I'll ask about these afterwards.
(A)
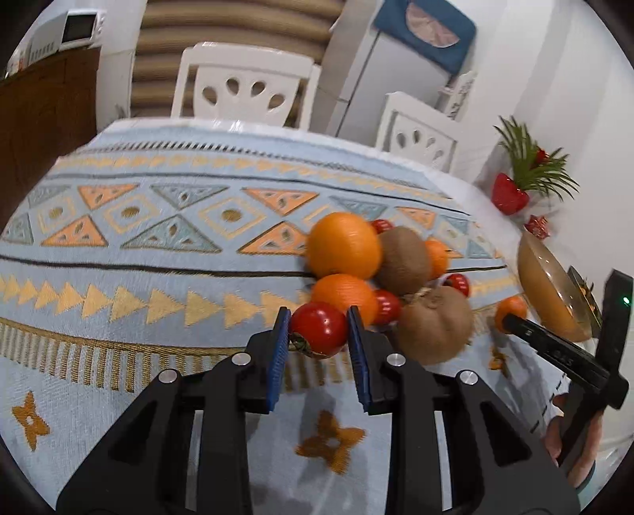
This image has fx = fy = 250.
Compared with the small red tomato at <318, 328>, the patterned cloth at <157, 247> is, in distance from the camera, farther.
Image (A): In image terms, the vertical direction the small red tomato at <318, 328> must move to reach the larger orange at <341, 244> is up.
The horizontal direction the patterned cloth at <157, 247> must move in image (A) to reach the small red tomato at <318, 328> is right.
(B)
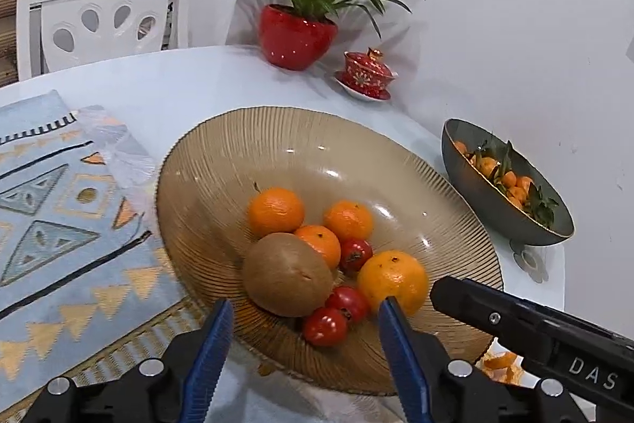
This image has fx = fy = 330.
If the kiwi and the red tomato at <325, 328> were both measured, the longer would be the kiwi.
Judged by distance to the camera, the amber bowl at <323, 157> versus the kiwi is farther.
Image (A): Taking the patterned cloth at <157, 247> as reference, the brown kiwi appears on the right side in the photo.
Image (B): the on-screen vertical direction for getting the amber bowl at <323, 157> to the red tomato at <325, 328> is down
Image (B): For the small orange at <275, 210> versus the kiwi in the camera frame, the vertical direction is up.
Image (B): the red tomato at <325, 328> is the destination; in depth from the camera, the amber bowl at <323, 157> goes closer
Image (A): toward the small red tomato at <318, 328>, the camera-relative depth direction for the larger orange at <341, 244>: closer
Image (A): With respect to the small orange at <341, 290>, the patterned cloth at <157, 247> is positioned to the left in the frame.
